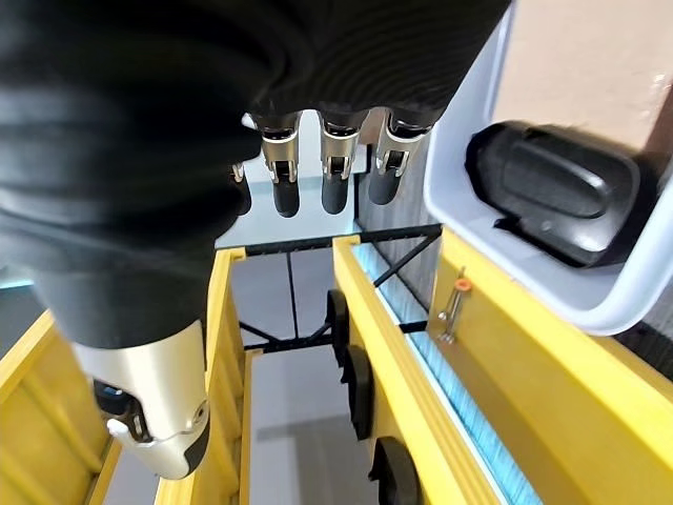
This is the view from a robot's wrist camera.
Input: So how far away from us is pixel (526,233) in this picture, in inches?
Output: Roughly 17.5in.
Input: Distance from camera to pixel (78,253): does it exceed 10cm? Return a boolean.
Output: False
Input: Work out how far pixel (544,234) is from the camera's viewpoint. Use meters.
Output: Roughly 0.417m.
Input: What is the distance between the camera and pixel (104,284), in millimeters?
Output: Roughly 55mm.
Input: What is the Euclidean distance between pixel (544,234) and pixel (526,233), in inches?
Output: Roughly 1.1in.
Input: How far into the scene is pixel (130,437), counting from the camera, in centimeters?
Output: Roughly 7.3cm.
